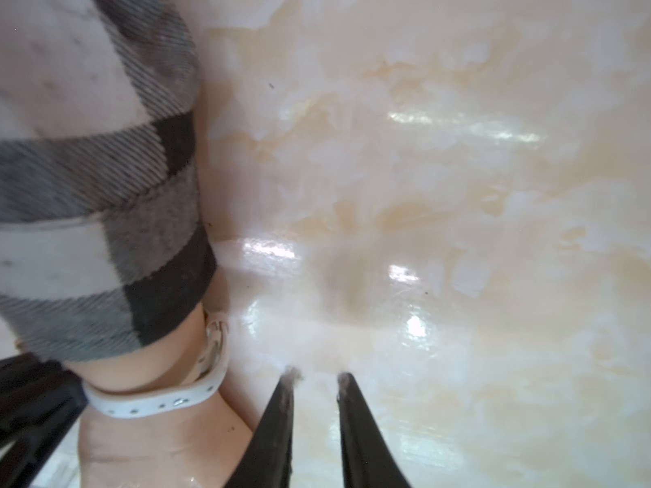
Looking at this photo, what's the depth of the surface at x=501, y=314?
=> 0.109 meters
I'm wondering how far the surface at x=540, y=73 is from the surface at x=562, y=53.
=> 0.006 meters
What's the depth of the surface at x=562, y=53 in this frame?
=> 0.077 meters
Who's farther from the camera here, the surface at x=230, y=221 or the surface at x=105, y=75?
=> the surface at x=230, y=221
